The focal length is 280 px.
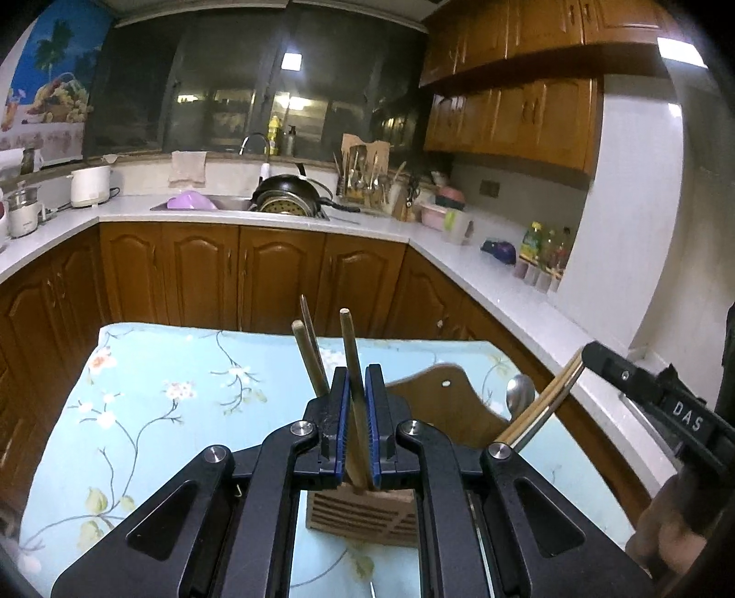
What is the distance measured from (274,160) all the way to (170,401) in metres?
1.412

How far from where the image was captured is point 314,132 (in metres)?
1.500

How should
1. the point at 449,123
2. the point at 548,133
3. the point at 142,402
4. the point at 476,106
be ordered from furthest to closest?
the point at 449,123 > the point at 476,106 > the point at 548,133 > the point at 142,402

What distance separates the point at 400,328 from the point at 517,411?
3.472 ft

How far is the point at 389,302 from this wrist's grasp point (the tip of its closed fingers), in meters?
1.223

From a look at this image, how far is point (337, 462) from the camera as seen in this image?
71mm

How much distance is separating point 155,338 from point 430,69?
1.870 metres

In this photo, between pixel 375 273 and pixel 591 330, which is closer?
pixel 591 330

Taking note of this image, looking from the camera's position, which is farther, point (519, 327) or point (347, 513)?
point (519, 327)

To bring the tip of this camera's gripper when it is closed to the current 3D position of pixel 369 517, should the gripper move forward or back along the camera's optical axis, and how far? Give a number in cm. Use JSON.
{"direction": "forward", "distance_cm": 3.9}

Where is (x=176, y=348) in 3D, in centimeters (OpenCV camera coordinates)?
(-28.1, 7.4, 38.1)

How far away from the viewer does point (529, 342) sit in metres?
0.545

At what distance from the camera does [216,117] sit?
131.5cm

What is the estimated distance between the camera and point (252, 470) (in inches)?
2.64

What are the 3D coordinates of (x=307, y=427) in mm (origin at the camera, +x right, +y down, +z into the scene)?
(-15, 39, 82)

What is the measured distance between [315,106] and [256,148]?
45.6 cm

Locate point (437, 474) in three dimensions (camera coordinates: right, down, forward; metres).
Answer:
(0.021, 0.044, 0.061)

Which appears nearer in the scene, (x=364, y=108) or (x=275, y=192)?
(x=275, y=192)

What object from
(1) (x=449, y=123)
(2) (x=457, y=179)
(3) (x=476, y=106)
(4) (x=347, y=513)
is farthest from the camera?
(2) (x=457, y=179)

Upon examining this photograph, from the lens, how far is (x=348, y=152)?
1.309 m

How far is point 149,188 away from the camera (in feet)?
4.163

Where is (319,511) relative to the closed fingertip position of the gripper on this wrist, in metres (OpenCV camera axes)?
(-0.027, 0.131, 0.049)

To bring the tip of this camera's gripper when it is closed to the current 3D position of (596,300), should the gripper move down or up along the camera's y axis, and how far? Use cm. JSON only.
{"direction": "up", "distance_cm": 3.9}

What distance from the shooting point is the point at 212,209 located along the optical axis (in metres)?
1.155

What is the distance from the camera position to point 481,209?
1.485 meters

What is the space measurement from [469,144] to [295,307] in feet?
3.807

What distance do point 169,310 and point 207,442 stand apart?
3.602 feet
